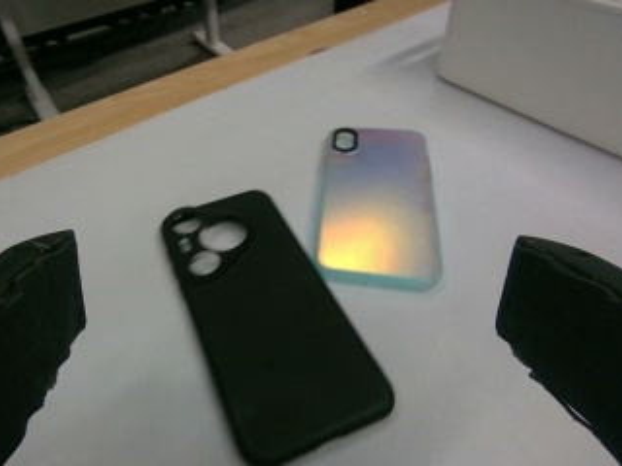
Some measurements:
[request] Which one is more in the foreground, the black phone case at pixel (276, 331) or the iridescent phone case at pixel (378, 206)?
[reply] the black phone case
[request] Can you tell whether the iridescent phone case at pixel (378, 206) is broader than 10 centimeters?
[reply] nope
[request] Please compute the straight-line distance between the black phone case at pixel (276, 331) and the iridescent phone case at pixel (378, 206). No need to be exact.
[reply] roughly 12 centimeters
